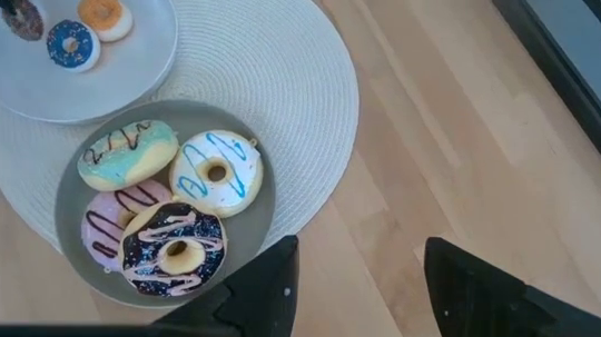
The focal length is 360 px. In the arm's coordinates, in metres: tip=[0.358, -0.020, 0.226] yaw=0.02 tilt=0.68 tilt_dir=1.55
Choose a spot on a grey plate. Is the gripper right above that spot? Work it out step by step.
Grey plate: pixel (76, 267)
Spot straight below the gripper: (333, 300)
Offset right in the picture: about -0.221 m
Offset up in the picture: about 0.022 m
Picture right, in the arm's axes = (cos(yaw), sin(yaw)) = (cos(0.02), sin(0.02)) = (1.000, 0.020)
Picture up, in the arm's axes = (-sin(yaw), cos(yaw)) = (-0.020, 1.000)
Move = offset right * picture right + offset up * picture up = -0.221 * (1.000, 0.020) + 0.022 * (-0.020, 1.000) = (-0.221, 0.018) m
Goal = tip + move = (0.358, -0.020) + (-0.221, 0.018) = (0.137, -0.002) m
Length of the move = sqrt((-0.221)^2 + 0.018^2) = 0.222 m
Lined up (within 0.02 m)? 0.222 >= 0.02, so no
